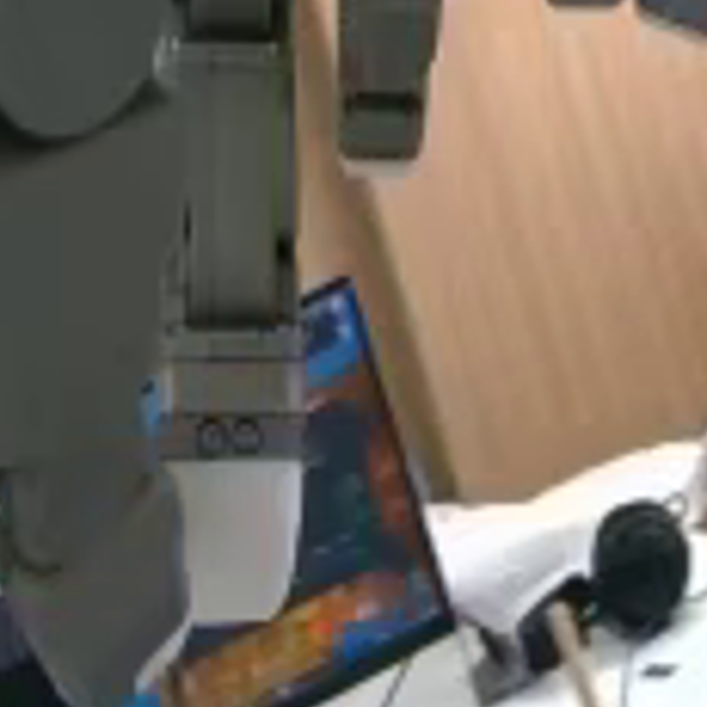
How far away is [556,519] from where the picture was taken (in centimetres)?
102.3

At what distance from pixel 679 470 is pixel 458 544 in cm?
29.8

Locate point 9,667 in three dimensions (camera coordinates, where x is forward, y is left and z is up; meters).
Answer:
(0.946, 0.382, -0.262)

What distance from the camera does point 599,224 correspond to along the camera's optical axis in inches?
101.57

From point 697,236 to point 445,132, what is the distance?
0.853 metres

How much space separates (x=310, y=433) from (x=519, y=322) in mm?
1663

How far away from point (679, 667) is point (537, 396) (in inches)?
67.99

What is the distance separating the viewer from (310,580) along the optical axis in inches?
36.64

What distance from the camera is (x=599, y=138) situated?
8.532ft

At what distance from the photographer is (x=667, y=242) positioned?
262.0 centimetres

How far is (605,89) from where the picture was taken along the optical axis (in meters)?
2.616

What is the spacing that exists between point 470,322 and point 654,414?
2.019ft

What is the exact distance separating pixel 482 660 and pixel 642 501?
0.251 m

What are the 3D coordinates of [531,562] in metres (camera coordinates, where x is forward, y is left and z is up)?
(1.009, -0.213, -0.188)

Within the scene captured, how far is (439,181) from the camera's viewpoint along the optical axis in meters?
2.512

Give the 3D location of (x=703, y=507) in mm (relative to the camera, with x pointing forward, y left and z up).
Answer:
(1090, -456, -150)

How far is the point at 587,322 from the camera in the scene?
100.40 inches

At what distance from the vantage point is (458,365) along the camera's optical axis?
2488mm
